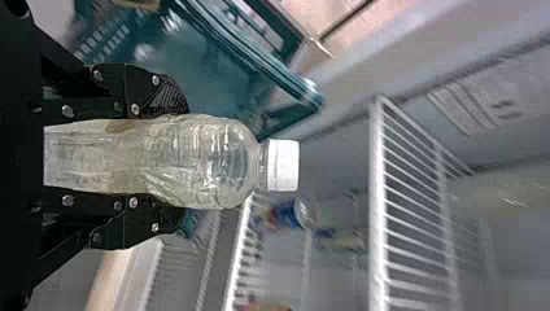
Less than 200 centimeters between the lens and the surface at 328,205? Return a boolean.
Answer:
True
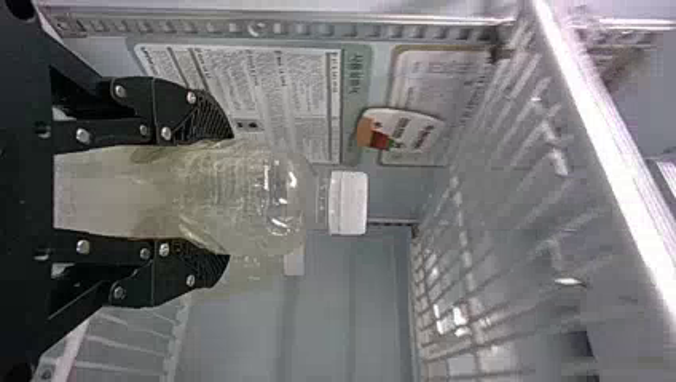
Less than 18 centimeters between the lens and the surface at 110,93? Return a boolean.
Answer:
True
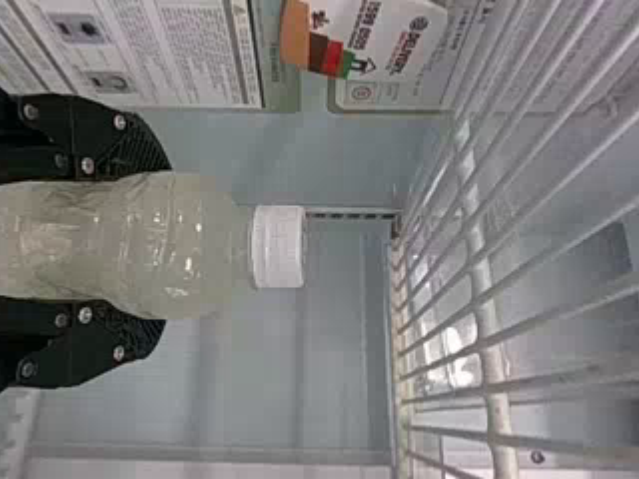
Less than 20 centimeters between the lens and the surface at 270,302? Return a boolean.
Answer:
False
